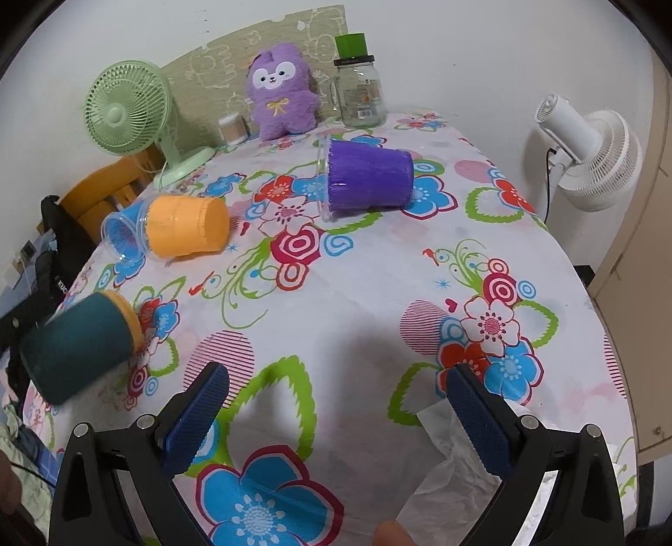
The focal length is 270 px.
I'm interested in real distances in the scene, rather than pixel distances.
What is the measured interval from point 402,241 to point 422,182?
4.08 inches

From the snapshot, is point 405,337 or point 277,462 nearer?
point 277,462

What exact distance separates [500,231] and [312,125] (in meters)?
0.43

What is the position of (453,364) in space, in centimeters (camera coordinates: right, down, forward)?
(6.6, 5.0, 13.2)

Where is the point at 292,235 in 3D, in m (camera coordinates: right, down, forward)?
(-0.040, -0.034, 0.240)

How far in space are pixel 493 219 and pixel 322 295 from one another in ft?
0.55

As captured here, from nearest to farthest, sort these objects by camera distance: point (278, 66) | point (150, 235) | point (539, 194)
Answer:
point (150, 235) < point (278, 66) < point (539, 194)

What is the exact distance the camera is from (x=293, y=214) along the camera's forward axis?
263mm

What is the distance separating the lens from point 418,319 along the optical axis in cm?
15.7

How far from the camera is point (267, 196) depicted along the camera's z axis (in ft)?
1.00

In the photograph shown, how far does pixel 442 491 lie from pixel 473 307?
11.2 cm

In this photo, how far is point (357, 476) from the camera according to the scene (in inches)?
3.97

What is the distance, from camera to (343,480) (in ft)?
0.33

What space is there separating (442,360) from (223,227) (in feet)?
0.73

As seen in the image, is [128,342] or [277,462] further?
[128,342]

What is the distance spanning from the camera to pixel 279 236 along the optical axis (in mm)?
242

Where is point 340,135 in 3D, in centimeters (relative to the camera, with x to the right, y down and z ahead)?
(0.8, -24.3, 42.3)

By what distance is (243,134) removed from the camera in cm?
54.5

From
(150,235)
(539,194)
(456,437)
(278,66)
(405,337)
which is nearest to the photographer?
(456,437)

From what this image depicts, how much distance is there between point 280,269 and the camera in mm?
211

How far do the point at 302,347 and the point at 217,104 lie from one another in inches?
25.19

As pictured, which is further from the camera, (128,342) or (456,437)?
(128,342)

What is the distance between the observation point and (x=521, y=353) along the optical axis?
12.5cm
